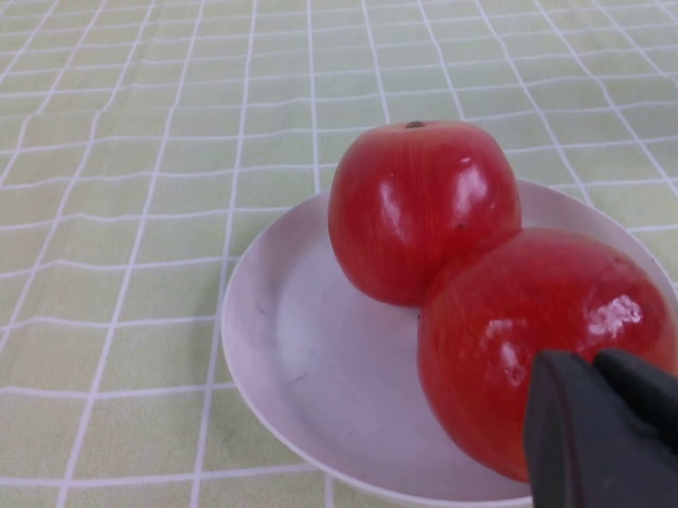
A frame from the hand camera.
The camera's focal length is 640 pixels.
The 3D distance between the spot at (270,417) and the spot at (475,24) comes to 404 mm.
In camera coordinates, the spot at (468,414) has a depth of 191 mm.
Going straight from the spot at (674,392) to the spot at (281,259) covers 228 mm.
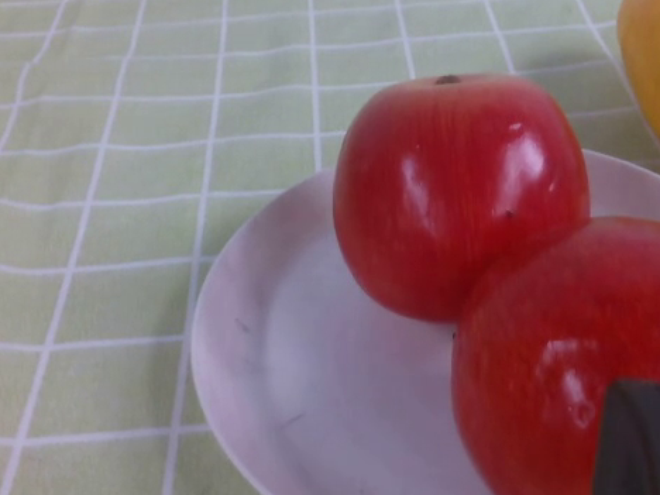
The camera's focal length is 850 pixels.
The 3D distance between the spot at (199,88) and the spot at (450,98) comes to 209 mm.
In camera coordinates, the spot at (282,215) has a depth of 315 mm.
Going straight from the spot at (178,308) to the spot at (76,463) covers 68 mm.
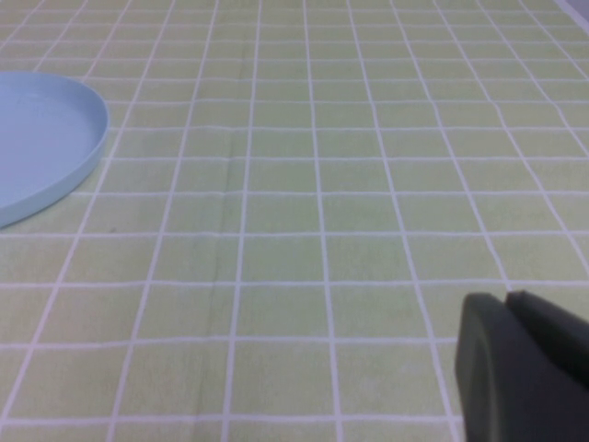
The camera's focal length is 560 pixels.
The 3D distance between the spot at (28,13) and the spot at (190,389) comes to 519 mm.
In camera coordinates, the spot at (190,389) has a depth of 261 mm.
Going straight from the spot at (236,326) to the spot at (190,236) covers 76 mm.
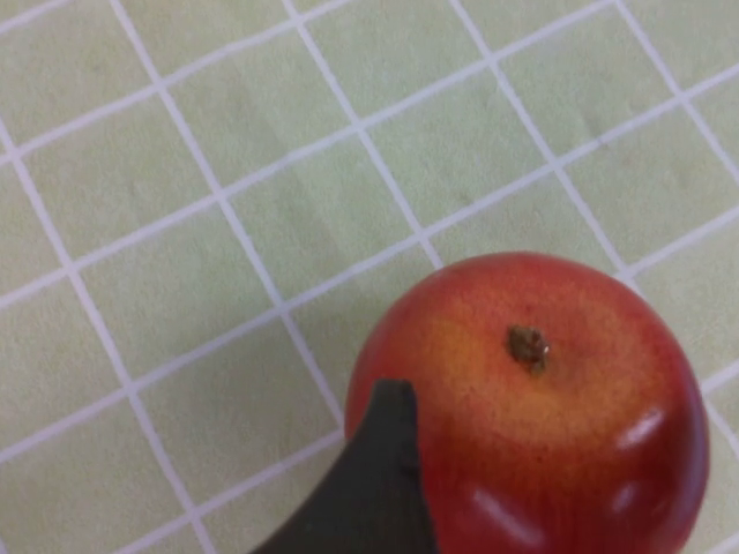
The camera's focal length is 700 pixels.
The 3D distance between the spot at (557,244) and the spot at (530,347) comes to 85 mm.
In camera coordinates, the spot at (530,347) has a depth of 141 mm.
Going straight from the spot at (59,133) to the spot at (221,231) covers 60 mm.
